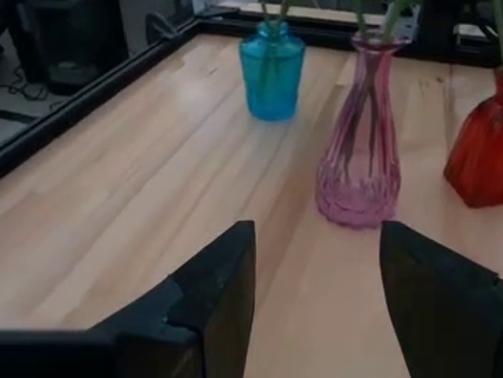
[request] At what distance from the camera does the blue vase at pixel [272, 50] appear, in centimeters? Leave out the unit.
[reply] 45.7
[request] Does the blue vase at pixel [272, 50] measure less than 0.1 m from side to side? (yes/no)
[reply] yes
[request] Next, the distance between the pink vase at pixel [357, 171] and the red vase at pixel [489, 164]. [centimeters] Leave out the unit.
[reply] 10.6
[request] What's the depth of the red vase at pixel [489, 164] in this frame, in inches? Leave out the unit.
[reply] 13.8
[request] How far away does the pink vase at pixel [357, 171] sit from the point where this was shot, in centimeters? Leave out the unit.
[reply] 34.4
